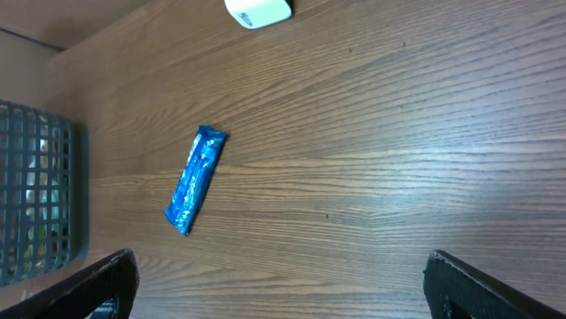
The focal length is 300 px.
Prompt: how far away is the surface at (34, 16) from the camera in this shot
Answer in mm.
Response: 743 millimetres

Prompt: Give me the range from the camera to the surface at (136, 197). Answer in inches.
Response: 23.9 inches

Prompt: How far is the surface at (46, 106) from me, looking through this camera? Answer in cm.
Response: 87.2 centimetres

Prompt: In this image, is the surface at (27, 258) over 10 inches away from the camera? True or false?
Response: true

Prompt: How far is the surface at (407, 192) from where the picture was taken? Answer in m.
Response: 0.345 metres

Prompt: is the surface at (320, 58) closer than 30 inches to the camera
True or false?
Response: true

